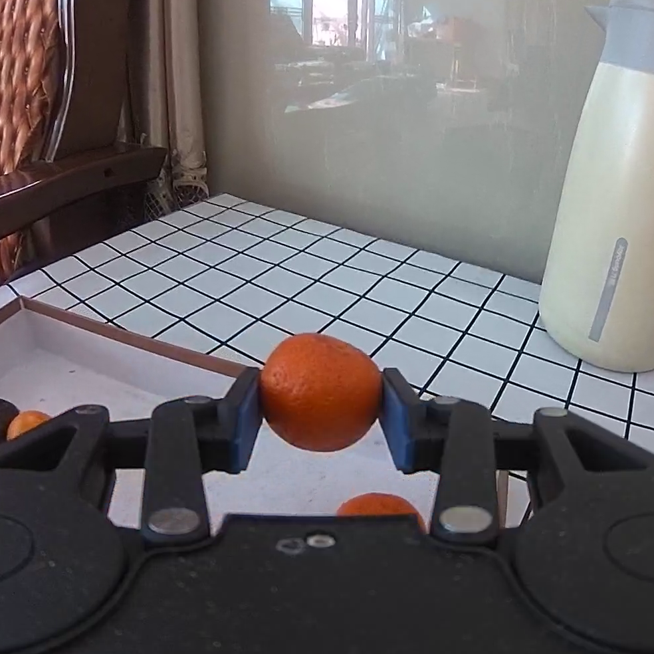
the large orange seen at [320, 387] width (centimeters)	3.2
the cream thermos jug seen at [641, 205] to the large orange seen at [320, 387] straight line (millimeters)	266
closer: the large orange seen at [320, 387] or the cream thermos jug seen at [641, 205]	large orange
